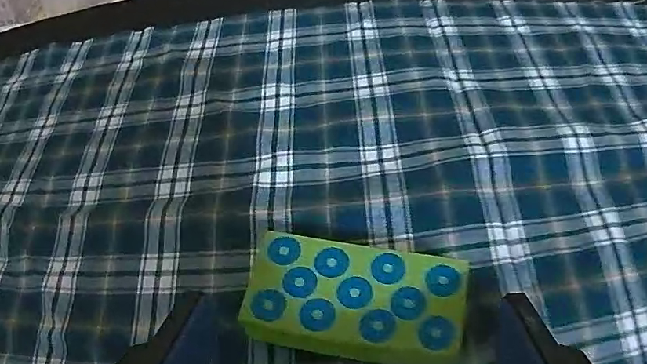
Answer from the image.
The lime-green rectangular block at (x=378, y=305) lies at roughly 0.126 meters from the camera.
